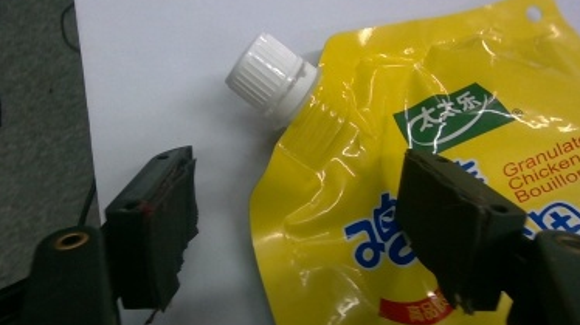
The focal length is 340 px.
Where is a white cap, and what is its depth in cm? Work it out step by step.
Location: (272, 78)
Edges: (240, 56), (303, 102)
Span in the image = √((303 - 240)² + (102 - 56)²) = 78 px
Real span ≈ 2.3 cm
Depth = focal length · real span / span in the image = 340 · 2.3 / 78 = 10.0 cm
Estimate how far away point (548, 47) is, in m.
0.121
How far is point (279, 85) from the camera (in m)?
0.098
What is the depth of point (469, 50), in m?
0.109
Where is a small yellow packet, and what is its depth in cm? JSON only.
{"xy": [466, 85], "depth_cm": 10.0}
